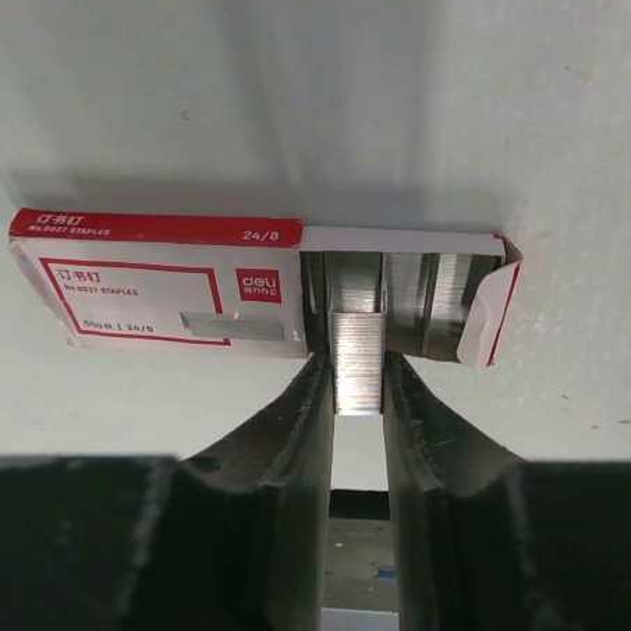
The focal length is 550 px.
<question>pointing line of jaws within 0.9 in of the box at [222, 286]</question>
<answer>no</answer>
